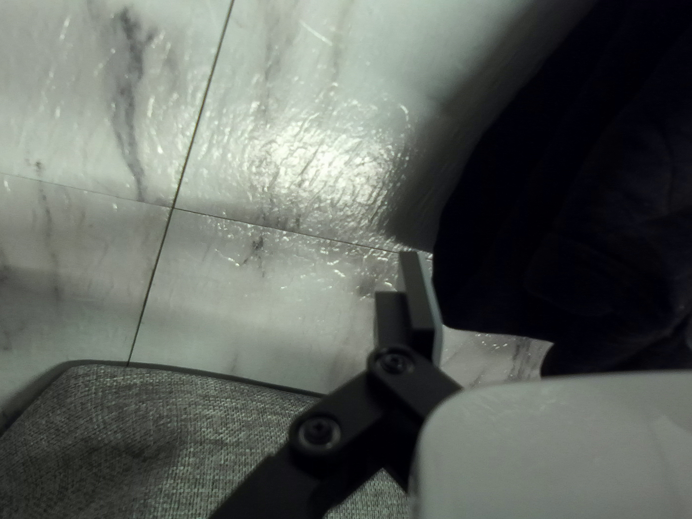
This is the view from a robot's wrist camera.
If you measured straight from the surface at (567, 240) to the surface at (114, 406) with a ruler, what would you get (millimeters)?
approx 199 mm
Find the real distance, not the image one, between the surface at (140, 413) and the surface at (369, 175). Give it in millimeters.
Looks like 147 mm.
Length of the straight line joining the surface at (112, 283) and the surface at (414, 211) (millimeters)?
Somewhere around 144 mm.
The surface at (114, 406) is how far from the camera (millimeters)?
Roughly 225 mm from the viewpoint.
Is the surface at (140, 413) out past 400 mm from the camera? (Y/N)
N
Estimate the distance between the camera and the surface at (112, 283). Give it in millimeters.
The depth is 224 mm.
